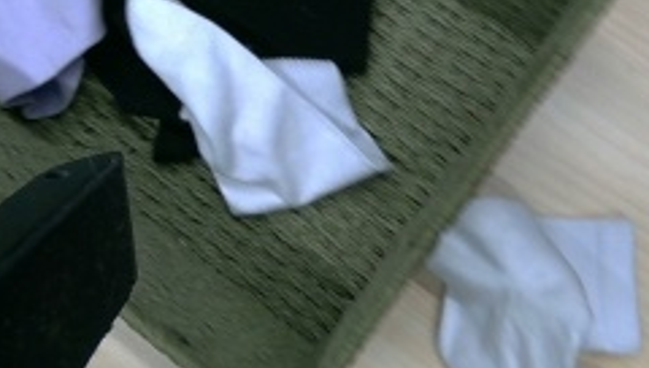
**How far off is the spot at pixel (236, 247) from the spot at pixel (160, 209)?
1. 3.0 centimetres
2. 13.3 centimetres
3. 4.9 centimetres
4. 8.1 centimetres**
3.

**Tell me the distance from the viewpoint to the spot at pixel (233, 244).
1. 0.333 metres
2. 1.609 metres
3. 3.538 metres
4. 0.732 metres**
1.

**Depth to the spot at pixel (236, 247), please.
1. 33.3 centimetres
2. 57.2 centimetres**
1.

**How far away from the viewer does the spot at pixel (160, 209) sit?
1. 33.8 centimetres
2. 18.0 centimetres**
1.

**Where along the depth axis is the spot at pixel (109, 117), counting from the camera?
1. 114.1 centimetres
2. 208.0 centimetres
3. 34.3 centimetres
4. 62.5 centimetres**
3.

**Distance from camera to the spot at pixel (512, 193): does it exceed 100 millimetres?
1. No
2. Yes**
2.

